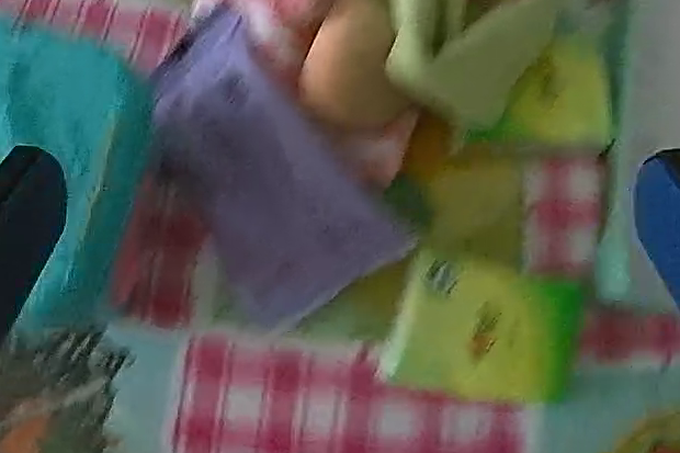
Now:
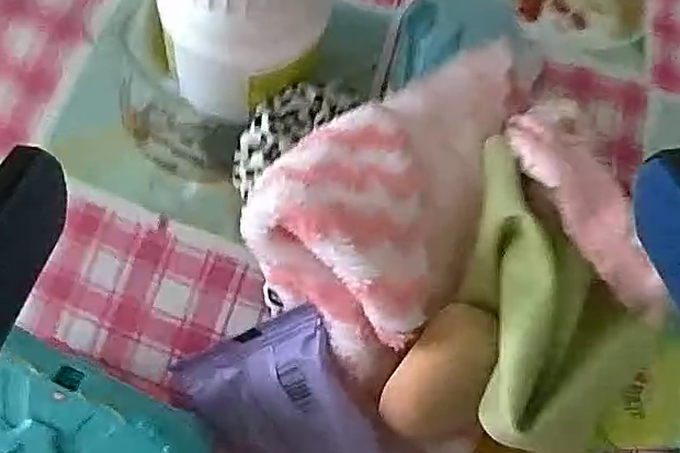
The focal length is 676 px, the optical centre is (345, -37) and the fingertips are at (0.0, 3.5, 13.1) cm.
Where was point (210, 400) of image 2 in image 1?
[159, 122]
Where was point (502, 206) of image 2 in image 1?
out of view
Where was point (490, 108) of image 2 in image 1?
out of view
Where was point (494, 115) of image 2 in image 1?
out of view
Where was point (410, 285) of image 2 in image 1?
out of view
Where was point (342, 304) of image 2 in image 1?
out of view
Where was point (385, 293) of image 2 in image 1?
out of view
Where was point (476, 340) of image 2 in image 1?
[377, 13]
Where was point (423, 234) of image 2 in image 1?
out of view
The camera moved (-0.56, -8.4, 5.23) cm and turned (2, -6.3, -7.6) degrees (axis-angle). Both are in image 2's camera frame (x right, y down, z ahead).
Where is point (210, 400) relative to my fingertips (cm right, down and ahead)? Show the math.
In image 1: (159, 122)
Lens distortion: too large to triangulate
Depth ~ 18.3 cm
Right of the camera ~ -4.4 cm
Down from the camera ~ 14.2 cm
From the fingertips = (right, down, depth) - fingertips = (-4.4, 14.2, 18.3) - (0.0, 3.5, 13.1) = (-4.4, 10.7, 5.2) cm
Between the fingers? no
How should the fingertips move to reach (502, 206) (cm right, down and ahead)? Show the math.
In image 1: out of view, so can't triangulate
Depth ~ 18.1 cm
Right of the camera ~ 4.5 cm
Down from the camera ~ 7.0 cm
From the fingertips = (right, down, depth) - fingertips = (4.5, 7.0, 18.1) - (0.0, 3.5, 13.1) = (4.5, 3.5, 5.0) cm
Between the fingers? no
